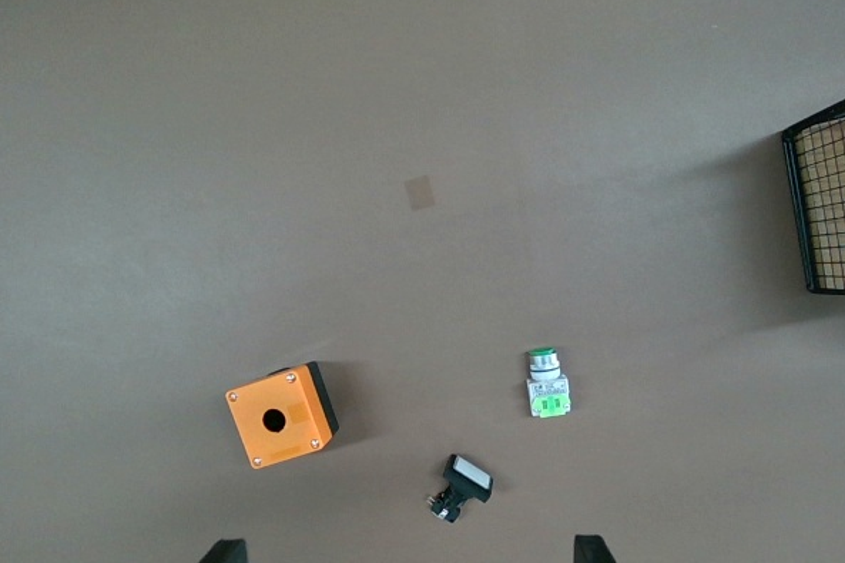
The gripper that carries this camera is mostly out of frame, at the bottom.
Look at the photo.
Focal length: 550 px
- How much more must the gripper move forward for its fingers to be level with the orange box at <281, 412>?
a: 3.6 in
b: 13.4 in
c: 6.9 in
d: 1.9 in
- b: 13.4 in
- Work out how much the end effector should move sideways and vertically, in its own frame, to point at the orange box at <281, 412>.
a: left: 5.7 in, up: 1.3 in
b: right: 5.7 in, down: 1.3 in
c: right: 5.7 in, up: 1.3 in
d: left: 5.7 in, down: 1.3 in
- d: left: 5.7 in, down: 1.3 in
